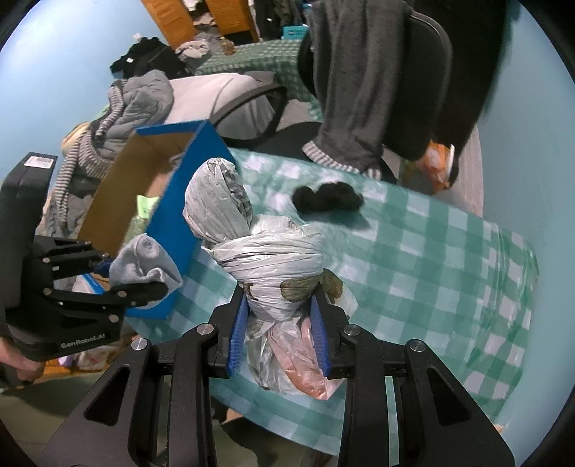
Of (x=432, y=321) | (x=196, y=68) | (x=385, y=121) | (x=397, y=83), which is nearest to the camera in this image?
(x=432, y=321)

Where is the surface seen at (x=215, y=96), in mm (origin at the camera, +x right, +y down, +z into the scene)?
(-323, -704, 959)

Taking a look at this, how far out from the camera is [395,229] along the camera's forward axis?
27.1 centimetres

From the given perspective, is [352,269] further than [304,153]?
No

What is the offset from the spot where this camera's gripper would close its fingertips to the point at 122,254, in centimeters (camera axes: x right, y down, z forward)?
(-12.6, -1.9, 1.6)

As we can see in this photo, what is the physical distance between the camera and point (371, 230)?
28.0 centimetres

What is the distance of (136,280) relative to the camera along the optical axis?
14.7 centimetres

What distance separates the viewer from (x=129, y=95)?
33.79 inches

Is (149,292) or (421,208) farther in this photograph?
(421,208)

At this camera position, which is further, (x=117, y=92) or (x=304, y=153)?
(x=117, y=92)

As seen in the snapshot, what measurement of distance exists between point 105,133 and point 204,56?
4.101ft

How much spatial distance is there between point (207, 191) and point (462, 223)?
1.104 feet

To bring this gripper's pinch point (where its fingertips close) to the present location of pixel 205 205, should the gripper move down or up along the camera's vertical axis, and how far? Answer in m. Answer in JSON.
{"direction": "up", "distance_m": 0.049}

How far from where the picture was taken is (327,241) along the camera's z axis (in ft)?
0.96

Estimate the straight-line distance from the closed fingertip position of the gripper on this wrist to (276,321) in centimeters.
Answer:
2.5

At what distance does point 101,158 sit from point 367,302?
1.28 m

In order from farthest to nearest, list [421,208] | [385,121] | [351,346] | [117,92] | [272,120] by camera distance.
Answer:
[117,92]
[272,120]
[385,121]
[421,208]
[351,346]

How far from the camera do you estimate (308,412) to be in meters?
0.21

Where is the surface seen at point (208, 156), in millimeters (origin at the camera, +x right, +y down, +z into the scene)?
(-107, -117, 313)

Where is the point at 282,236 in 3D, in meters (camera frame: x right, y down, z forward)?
(0.002, 0.002, 0.100)

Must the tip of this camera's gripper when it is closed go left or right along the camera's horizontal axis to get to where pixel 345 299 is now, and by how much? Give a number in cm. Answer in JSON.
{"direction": "right", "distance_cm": 4.1}

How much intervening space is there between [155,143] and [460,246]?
0.58 metres

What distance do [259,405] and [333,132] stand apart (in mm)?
661

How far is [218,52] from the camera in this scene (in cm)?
150.1

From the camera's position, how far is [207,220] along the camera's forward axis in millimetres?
101

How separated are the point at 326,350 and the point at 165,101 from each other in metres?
1.40

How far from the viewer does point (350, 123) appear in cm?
52.6
